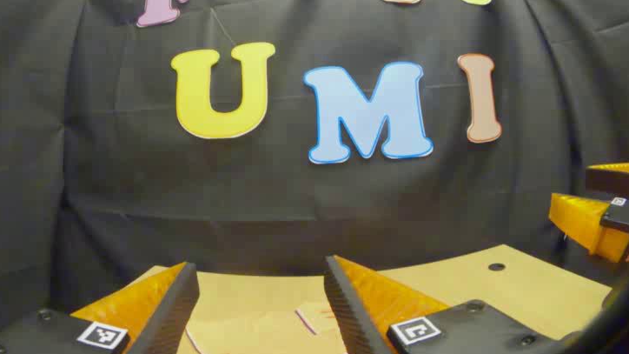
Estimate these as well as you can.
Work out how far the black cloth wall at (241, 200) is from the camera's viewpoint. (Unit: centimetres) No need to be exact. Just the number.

85

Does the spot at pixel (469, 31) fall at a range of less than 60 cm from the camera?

Nope.

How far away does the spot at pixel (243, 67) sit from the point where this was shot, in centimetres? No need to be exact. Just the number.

85

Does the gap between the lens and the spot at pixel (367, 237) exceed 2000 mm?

Nope.

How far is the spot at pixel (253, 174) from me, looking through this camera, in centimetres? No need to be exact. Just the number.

86

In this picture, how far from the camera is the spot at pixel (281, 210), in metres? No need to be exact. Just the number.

0.86

